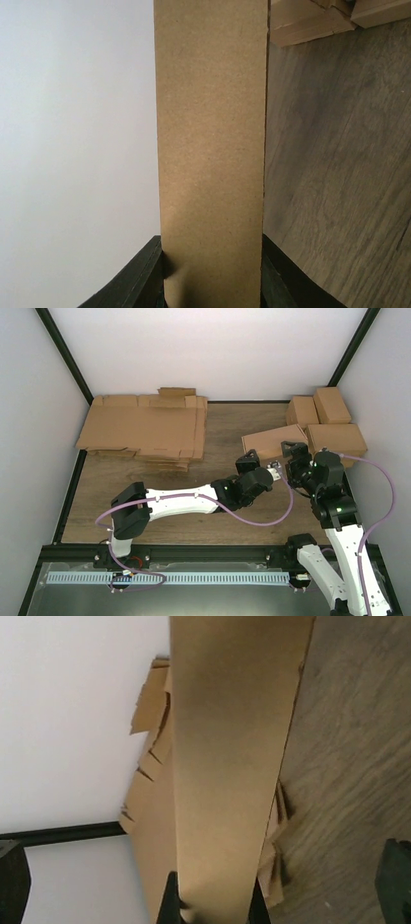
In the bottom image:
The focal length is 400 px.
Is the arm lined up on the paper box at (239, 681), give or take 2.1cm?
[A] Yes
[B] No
B
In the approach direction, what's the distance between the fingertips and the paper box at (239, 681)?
1.7cm.
